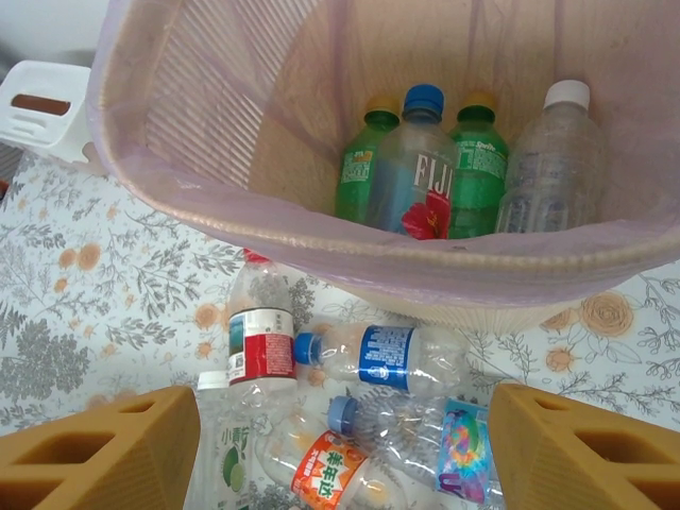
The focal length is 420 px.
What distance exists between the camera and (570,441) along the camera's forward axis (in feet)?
0.22

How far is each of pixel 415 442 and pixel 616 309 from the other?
8.01 inches

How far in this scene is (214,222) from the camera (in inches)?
5.22

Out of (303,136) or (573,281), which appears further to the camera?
(303,136)

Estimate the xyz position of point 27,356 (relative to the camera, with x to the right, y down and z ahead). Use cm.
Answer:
(-41.8, 13.6, 55.1)

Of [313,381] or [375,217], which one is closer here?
[375,217]

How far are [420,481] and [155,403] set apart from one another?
31.9 centimetres

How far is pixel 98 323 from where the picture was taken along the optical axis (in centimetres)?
53.0

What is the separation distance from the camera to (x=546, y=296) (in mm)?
129

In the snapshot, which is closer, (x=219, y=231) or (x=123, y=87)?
(x=219, y=231)

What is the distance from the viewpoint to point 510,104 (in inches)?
14.42

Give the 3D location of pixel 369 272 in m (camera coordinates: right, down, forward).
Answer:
(0.009, 0.006, 0.129)

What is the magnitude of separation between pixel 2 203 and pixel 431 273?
0.80m

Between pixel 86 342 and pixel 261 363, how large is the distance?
0.974 feet

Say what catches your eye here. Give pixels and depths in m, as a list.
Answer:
- bin [319,238]: 0.119 m

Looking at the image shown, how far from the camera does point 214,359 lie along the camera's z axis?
1.510ft

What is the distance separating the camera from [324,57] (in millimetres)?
317

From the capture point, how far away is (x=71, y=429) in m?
0.07
